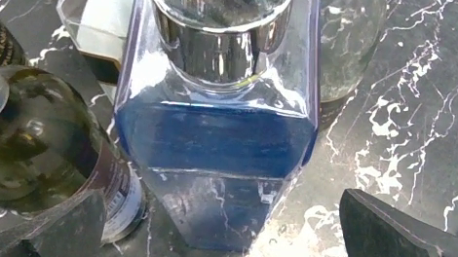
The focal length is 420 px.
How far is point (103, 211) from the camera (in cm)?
16.1
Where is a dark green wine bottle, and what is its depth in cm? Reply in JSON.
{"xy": [22, 141], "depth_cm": 18.6}
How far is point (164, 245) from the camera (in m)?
0.375
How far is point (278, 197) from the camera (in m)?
0.171
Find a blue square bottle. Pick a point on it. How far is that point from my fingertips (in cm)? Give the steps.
Where the fingertips would meet: at (221, 198), depth ≈ 14.9 cm
Blue square bottle: at (222, 101), depth ≈ 11.5 cm
Forward = object depth - fingertip depth = 11.5 - 14.9 = -3.4 cm
Right of the fingertips ≈ 0.1 cm
Down from the fingertips ≈ -3.1 cm
Straight-line distance = sqrt(forward^2 + right^2 + down^2) = sqrt((-3.4)^2 + 0.1^2 + (-3.1)^2) = 4.6 cm
